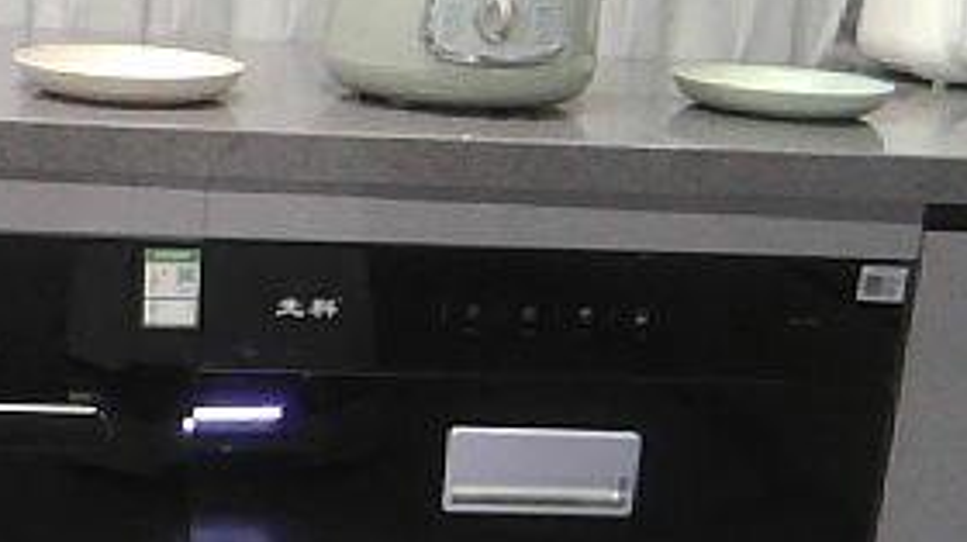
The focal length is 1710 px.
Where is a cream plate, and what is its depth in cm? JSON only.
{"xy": [764, 91], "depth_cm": 150.9}
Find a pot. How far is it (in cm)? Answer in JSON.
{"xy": [429, 29], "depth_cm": 140.6}
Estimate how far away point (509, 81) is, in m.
1.42
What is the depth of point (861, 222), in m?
1.39
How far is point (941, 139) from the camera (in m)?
1.46
